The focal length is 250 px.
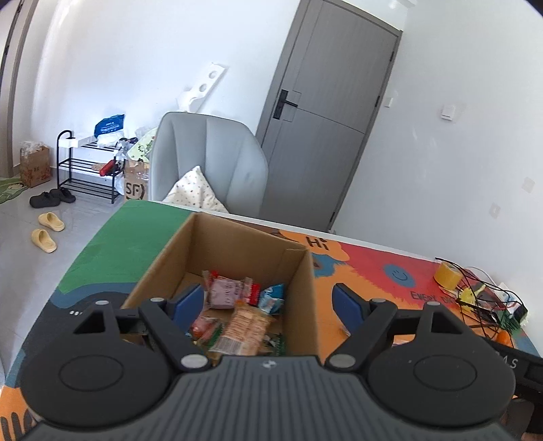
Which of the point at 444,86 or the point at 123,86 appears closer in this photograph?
the point at 444,86

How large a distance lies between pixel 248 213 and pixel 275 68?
1.254 metres

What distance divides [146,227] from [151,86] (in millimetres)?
1674

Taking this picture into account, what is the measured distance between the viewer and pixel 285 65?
157.4 cm

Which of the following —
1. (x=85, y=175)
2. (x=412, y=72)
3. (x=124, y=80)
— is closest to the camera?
(x=412, y=72)

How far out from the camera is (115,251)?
339 mm

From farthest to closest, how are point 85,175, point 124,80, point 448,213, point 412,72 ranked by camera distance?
1. point 85,175
2. point 124,80
3. point 412,72
4. point 448,213

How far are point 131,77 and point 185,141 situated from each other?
1.321 metres

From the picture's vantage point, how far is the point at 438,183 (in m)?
1.084

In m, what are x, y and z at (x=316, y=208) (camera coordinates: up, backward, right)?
(0.164, -2.175, 0.418)

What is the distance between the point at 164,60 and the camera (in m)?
1.454

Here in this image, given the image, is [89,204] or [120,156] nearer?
[120,156]

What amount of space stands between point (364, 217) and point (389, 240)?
36.1 cm

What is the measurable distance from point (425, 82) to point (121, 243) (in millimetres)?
1790

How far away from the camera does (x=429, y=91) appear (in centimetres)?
116.3

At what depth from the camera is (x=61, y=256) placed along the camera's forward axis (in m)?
1.108

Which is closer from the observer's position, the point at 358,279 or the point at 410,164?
the point at 358,279

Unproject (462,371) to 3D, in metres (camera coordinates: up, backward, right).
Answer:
(-0.039, -0.044, 0.052)

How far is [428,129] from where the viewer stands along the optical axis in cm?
118.3

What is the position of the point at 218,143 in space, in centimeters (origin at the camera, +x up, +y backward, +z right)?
(31.8, -90.4, -19.0)

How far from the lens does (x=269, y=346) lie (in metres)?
0.265

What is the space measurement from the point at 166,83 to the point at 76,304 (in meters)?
1.831

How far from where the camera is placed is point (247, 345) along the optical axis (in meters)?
0.208
